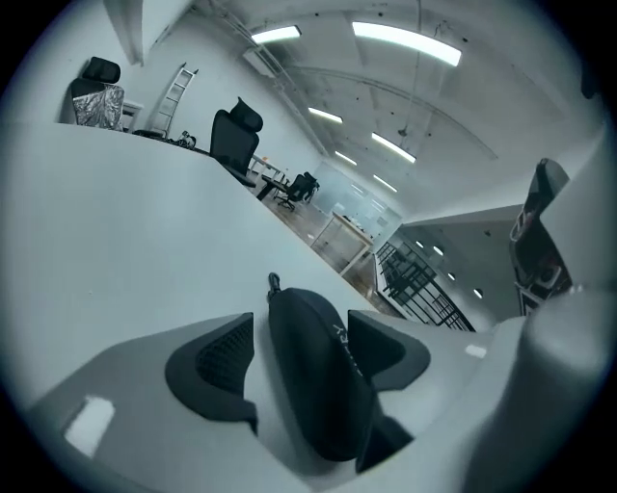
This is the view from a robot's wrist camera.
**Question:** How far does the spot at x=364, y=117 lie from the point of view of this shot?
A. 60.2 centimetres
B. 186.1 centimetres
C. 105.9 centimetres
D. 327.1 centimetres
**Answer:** D.

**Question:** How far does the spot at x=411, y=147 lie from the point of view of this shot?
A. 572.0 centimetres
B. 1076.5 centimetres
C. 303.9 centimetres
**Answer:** C.

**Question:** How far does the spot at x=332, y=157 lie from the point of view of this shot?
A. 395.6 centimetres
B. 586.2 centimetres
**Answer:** B.

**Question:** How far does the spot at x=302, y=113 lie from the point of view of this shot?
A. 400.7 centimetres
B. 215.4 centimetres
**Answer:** A.

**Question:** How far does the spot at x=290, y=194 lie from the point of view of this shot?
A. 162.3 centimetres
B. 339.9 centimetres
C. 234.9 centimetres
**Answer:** B.

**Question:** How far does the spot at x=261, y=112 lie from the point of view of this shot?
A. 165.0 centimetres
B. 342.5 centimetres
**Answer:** B.

